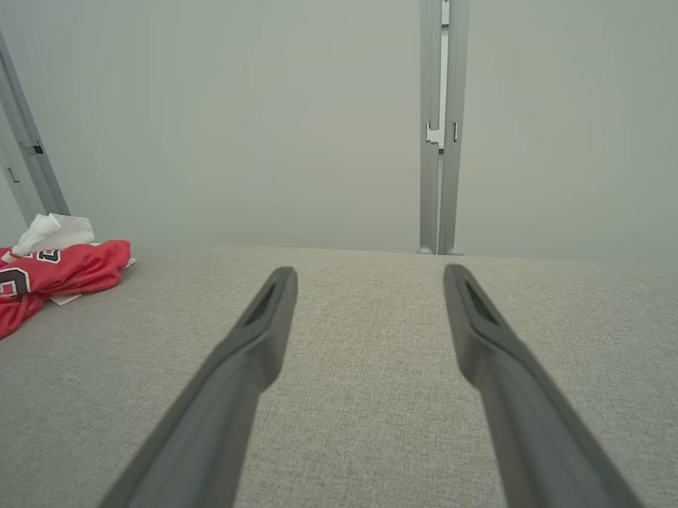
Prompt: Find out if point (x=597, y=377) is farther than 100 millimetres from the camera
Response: Yes

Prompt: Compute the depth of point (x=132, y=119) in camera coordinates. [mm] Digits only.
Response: 866

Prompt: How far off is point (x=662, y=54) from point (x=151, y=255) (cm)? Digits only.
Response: 86.3

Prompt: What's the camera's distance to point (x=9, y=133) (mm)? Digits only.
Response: 892

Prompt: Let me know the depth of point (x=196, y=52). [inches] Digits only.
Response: 29.8

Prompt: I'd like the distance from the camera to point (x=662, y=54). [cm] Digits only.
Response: 54.2

